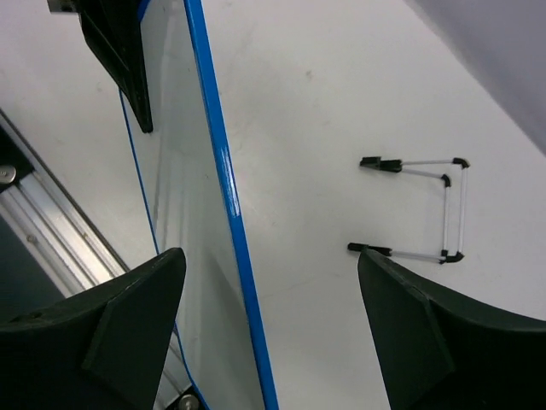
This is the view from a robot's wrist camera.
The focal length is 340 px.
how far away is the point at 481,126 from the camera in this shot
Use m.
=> 0.625 m
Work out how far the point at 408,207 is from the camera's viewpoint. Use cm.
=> 58.2 cm
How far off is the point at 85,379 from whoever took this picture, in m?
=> 0.070 m
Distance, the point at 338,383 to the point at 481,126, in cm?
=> 52.5 cm
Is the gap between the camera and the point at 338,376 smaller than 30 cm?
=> No
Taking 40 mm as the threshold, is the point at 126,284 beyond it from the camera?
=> Yes
